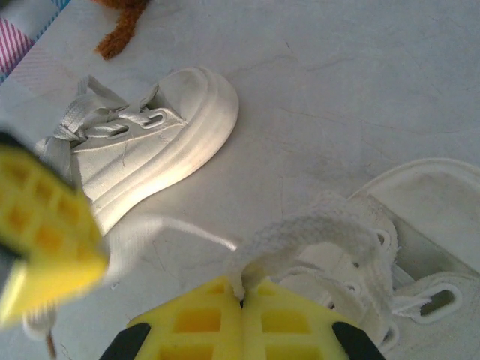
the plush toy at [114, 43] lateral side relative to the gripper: left
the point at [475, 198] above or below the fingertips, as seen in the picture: above
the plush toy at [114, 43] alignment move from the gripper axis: 17 centimetres left; 7 centimetres up
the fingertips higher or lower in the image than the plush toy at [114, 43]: lower
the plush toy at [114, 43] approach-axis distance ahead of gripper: 38 centimetres
